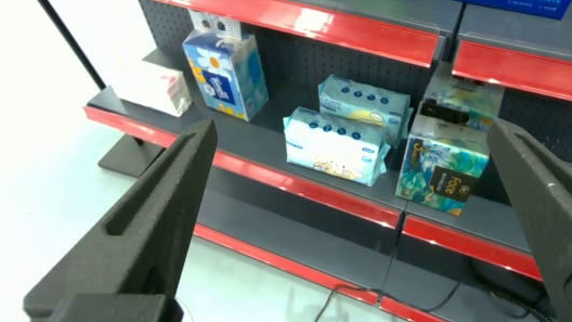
> Which horizontal direction in the frame leads the teal patterned box at (447,151) to the blue box at (223,58)?
left
> In the image, is the teal patterned box at (447,151) down or up with respect to the blue box at (223,58)?
down
> Robot gripper fingers open to 20 cm: is the teal patterned box at (447,151) too wide to fit between them?
no
